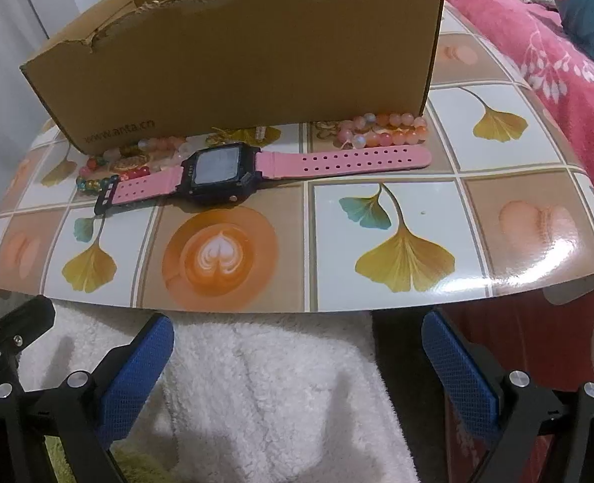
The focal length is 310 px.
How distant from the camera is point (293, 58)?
0.466ft

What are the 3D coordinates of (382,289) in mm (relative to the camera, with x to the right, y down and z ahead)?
(40, 23, 139)

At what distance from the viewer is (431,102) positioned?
0.650ft

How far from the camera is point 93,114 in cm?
15.8

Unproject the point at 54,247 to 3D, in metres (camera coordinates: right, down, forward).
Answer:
(-0.176, 0.006, 0.173)

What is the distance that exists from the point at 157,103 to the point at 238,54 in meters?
0.061

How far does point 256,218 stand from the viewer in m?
0.166

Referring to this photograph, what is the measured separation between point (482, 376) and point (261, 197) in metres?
0.142

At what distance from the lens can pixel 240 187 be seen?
0.165 meters

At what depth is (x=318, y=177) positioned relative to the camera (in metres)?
0.177

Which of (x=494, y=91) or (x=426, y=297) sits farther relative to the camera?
(x=494, y=91)

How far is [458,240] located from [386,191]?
1.91 inches

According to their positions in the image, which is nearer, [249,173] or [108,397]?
[108,397]

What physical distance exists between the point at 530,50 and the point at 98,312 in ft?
1.585

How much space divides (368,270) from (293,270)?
0.119 feet

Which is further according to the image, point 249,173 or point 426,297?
point 249,173

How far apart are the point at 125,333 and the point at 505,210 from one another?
0.222 metres

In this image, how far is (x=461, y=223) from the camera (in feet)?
0.496

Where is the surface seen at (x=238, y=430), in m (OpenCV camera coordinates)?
(-0.025, 0.081, 0.113)

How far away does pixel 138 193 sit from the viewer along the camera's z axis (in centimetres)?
17.8

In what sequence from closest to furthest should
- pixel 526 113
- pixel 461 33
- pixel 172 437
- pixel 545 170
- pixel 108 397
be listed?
1. pixel 108 397
2. pixel 172 437
3. pixel 545 170
4. pixel 526 113
5. pixel 461 33

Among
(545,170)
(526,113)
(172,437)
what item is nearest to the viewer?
(172,437)

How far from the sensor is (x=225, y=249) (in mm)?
159
